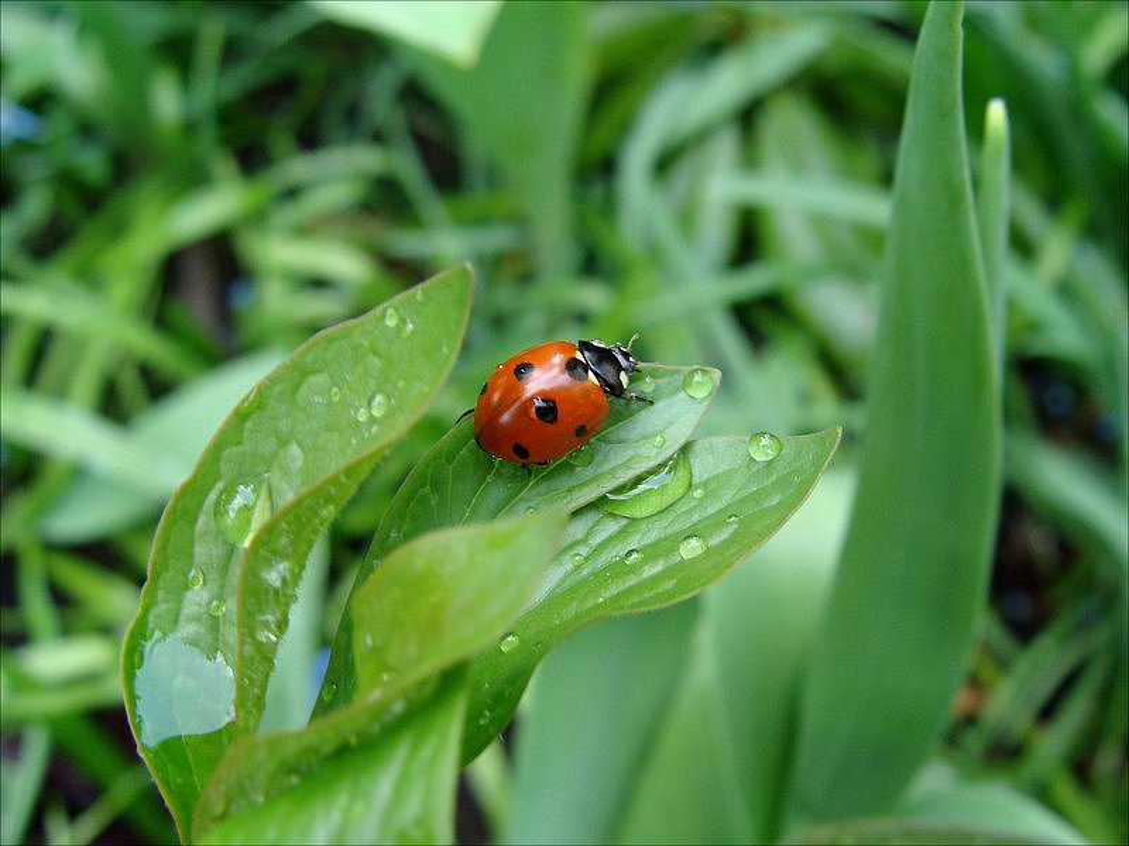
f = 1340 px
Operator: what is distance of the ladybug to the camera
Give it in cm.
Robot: 6.0
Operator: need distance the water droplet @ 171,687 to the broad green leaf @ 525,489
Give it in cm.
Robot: 1.5
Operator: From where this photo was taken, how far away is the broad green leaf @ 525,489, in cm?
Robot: 5.1
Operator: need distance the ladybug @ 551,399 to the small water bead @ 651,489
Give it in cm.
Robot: 1.1
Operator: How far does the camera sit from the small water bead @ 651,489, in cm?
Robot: 5.0
